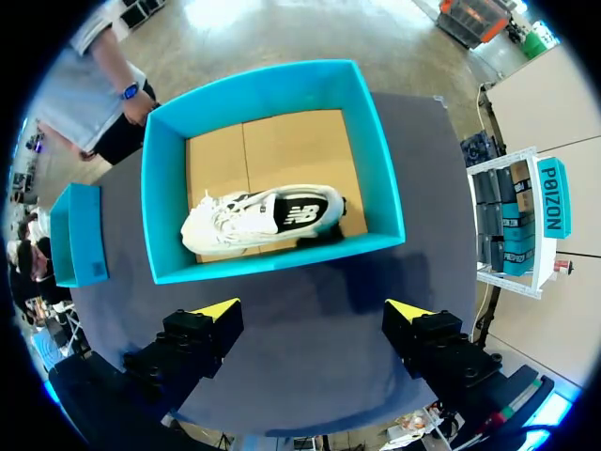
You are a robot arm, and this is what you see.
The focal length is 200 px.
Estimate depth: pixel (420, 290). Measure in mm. ~385 mm.
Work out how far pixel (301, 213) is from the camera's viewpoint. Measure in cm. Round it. ~32 cm.
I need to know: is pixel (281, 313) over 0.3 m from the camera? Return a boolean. True
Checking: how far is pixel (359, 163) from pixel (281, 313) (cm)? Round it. ~33 cm.
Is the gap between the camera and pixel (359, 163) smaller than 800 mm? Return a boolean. True
